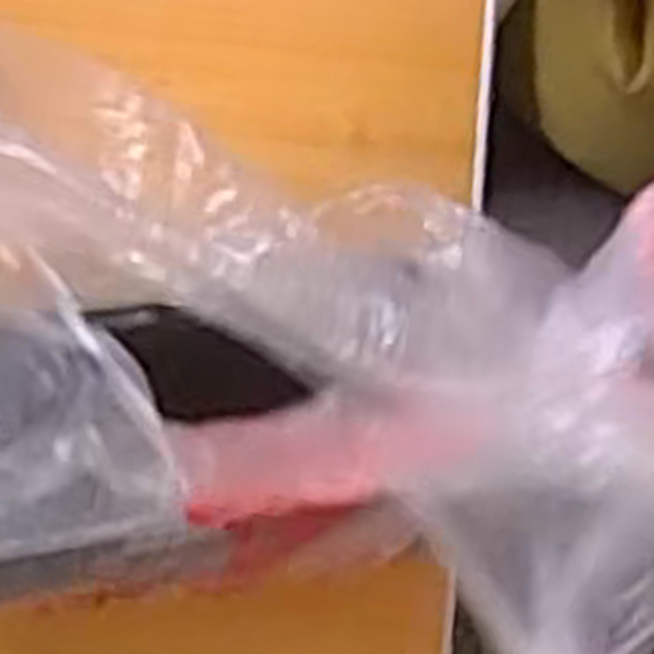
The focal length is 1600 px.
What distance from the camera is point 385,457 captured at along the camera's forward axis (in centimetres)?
44.6

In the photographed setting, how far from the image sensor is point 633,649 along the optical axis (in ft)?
1.326

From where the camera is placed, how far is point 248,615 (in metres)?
0.602

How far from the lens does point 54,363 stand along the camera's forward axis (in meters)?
0.496

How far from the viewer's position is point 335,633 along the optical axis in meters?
0.597

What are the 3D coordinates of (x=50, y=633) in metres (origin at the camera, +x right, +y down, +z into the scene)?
(-0.103, 0.114, 0.599)

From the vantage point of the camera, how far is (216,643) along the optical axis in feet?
1.965

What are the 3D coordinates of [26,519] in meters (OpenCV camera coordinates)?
(-0.095, 0.061, 0.504)

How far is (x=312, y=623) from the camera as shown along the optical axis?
598 mm

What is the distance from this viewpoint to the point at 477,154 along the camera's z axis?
62.6 cm

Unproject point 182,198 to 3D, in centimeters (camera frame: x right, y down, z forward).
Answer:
(-4.2, -3.7, 46.1)

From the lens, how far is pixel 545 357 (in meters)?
0.450
